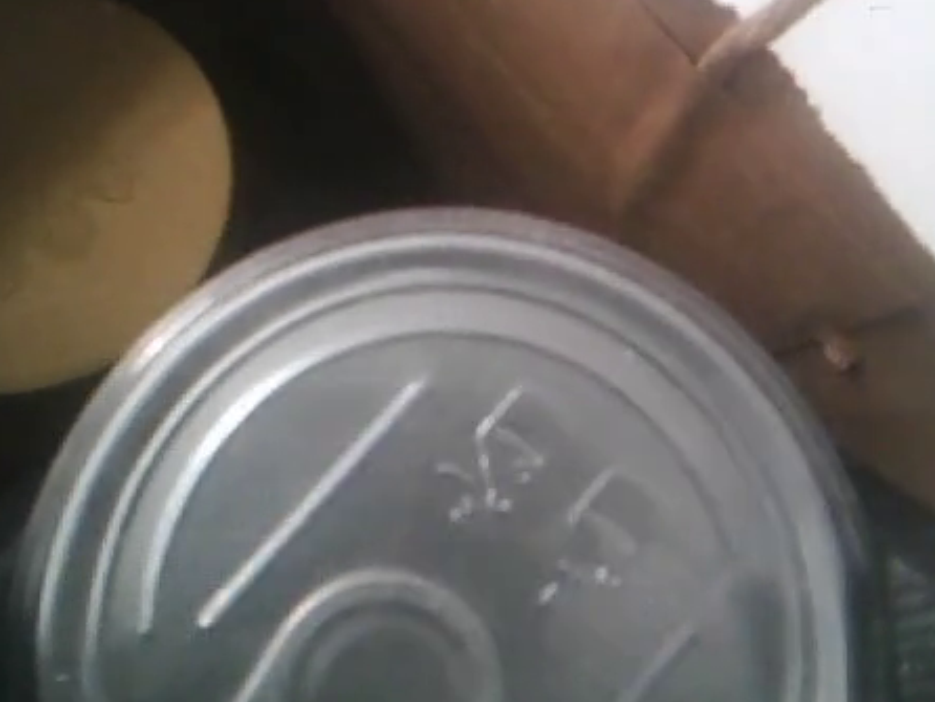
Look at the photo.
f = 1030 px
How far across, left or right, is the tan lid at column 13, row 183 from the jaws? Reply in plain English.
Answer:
Maybe 3.3 in to the left.
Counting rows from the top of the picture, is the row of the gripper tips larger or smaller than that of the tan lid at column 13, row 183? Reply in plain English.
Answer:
The row number is larger for the gripper tips.
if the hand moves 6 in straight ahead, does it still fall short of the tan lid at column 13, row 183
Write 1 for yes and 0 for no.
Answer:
0
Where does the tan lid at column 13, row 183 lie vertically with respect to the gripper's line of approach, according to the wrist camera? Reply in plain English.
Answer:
Go 0.4 in up.
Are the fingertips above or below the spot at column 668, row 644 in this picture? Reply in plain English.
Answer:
In the picture, the fingertips are above the spot at column 668, row 644.
